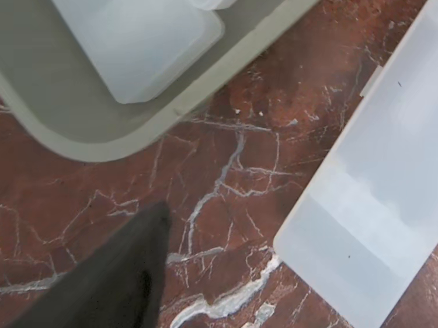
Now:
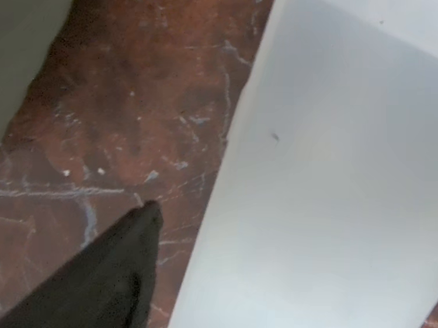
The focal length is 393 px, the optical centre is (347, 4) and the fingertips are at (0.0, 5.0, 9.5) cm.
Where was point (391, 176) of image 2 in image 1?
out of view
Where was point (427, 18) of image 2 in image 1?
out of view
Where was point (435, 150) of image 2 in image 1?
out of view
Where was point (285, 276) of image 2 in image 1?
[379, 177]
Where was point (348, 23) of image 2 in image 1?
out of view
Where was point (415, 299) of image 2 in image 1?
out of view
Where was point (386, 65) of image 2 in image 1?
out of view
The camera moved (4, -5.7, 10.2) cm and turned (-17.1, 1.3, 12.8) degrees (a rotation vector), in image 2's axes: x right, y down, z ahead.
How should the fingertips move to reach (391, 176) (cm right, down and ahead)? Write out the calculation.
In image 1: out of view, so can't triangulate
Depth by eye ~ 9.5 cm
Right of the camera ~ 1.1 cm
Down from the camera ~ 3.9 cm
Offset = (right, down, depth) - fingertips = (1.1, 3.9, 9.5) - (0.0, 5.0, 9.5) = (1.1, -1.1, 0.0) cm
Between the fingers? maybe
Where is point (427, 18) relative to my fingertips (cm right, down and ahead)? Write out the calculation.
In image 1: out of view, so can't triangulate
Depth by eye ~ 8.2 cm
Right of the camera = (x - centre x) * depth / focal length = (427 - 347) * 8.2 / 393 = 1.7 cm
Down from the camera = (y - centre y) * depth / focal length = (18 - 4) * 8.2 / 393 = 0.3 cm
Offset = (right, down, depth) - fingertips = (1.7, 0.3, 8.2) - (0.0, 5.0, 9.5) = (1.7, -4.7, -1.3) cm
Between the fingers? no
